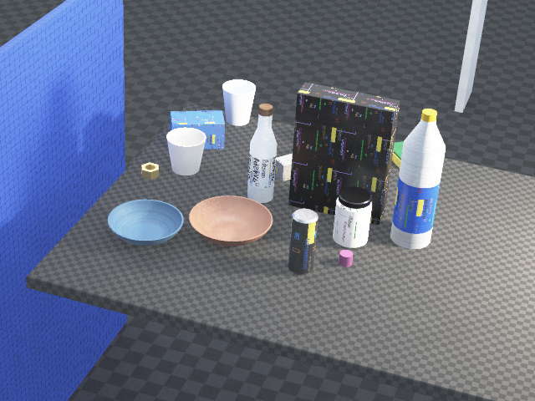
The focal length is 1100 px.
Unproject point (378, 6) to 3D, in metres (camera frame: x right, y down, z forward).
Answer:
(0.573, -1.006, 5.676)

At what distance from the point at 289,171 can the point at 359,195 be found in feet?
0.96

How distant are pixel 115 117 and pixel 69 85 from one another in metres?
0.32

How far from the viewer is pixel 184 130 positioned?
2.60m

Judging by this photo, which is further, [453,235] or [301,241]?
[453,235]

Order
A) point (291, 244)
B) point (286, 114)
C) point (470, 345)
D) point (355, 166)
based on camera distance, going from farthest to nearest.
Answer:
point (286, 114) > point (355, 166) > point (291, 244) > point (470, 345)

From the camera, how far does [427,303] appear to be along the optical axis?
220.9 cm

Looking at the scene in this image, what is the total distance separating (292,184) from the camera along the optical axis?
246.1cm

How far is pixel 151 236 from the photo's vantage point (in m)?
2.35

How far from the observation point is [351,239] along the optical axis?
92.15 inches

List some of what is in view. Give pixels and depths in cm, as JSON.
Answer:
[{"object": "cap", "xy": [345, 258], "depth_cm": 228.9}, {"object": "box", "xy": [202, 124], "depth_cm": 265.1}]

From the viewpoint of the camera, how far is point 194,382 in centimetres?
315.4

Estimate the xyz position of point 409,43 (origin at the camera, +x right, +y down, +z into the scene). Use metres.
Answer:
(0.683, -0.756, 5.289)

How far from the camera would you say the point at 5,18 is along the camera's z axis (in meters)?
5.26

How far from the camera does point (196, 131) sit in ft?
8.50

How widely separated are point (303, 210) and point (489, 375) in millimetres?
496

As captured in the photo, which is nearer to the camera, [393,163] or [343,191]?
[343,191]

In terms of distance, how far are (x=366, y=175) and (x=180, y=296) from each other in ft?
1.65
